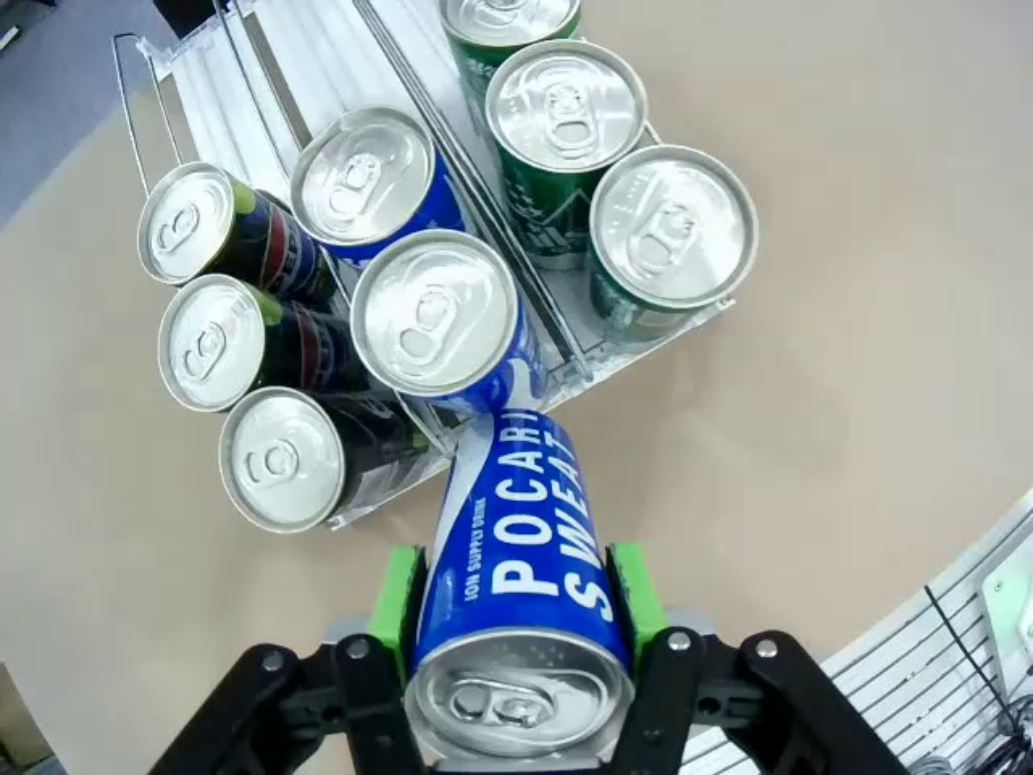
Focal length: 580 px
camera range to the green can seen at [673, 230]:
168 mm
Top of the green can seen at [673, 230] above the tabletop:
142 mm
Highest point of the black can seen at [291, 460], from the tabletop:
127 mm
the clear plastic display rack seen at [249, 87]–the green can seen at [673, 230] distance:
321 mm
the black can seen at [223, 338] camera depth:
197 mm
